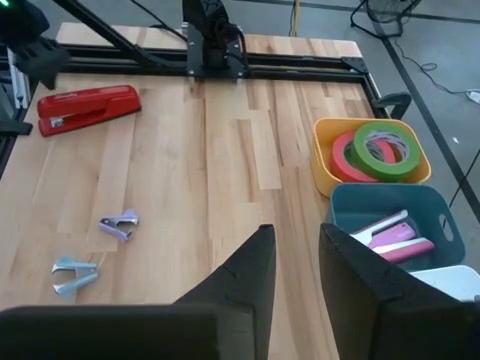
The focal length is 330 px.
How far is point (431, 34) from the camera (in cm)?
279.6
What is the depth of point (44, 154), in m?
0.566
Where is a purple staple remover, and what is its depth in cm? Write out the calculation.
Position in the image: (128, 218)
Opposite edges: (112, 234), (125, 211)
Span in the image = sqrt((125 - 112)^2 + (234 - 211)^2) = 26 px
Real span: about 3.9 cm
Depth = focal length * real span / span in the image = 330 * 3.9 / 26 = 49.5 cm
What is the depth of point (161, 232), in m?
0.519
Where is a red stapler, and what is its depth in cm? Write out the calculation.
Position in the image: (73, 110)
Opposite edges: (83, 90), (92, 124)
Span in the image = sqrt((92 - 83)^2 + (124 - 90)^2) = 35 px
Real span: about 6.2 cm
Depth = focal length * real span / span in the image = 330 * 6.2 / 35 = 58.5 cm
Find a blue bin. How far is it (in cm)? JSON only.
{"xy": [364, 203], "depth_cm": 56.9}
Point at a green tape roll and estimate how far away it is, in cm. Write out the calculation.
Position in the image: (386, 171)
Opposite edges: (354, 138), (416, 165)
Span in the image = sqrt((416 - 354)^2 + (165 - 138)^2) = 68 px
Real span: about 11.8 cm
Depth = focal length * real span / span in the image = 330 * 11.8 / 68 = 57.3 cm
